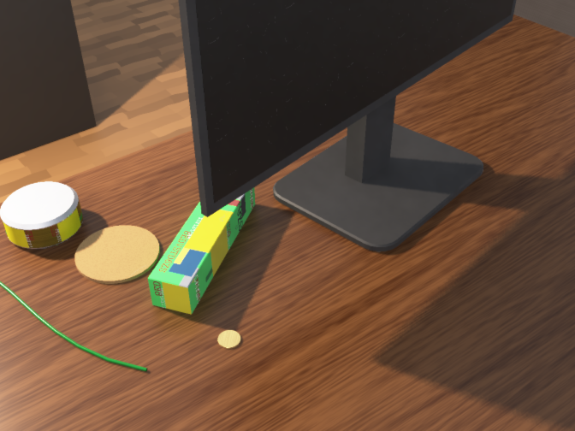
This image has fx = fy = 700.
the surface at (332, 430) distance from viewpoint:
57.4 cm
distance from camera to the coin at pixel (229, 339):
64.8 cm
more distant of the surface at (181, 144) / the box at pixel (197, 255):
the surface at (181, 144)
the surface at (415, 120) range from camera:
95.4 cm
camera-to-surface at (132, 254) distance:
73.8 cm
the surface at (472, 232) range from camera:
76.9 cm
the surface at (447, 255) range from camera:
74.0 cm
